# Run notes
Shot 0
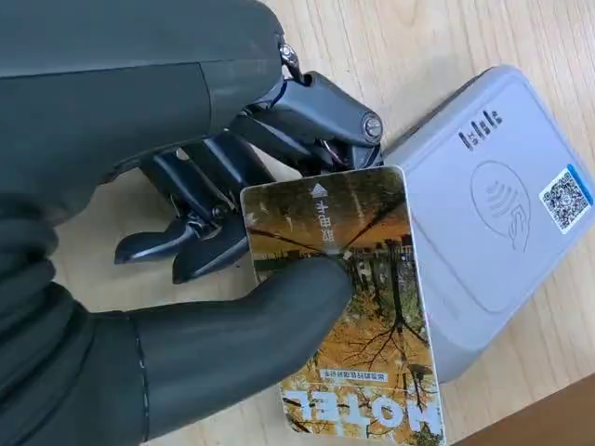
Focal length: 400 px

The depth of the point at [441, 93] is nineteen centimetres.
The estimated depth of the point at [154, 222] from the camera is seventeen centimetres.
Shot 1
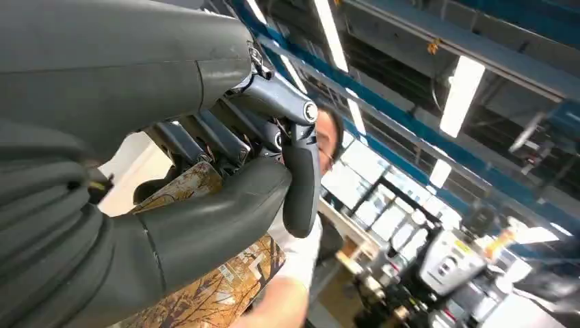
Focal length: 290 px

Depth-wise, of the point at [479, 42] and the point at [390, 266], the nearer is the point at [390, 266].
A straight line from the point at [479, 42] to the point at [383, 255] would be one hundred eighty-five centimetres long.
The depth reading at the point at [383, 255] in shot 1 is one hundred eighty-nine centimetres.
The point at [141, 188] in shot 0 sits seventeen centimetres from the camera.
